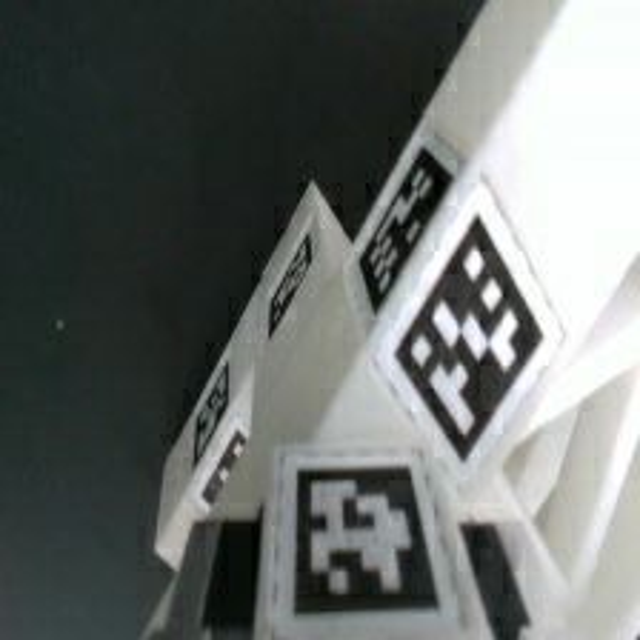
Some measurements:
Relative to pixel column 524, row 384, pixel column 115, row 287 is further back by 8.6 cm.
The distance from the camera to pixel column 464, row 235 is 8.3 cm.
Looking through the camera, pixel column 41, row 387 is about 17.9 cm away.
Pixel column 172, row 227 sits 17.1 cm from the camera.
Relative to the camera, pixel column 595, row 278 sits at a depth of 8.5 cm.
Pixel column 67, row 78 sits 15.7 cm from the camera.
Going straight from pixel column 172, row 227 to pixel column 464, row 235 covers 12.1 cm.
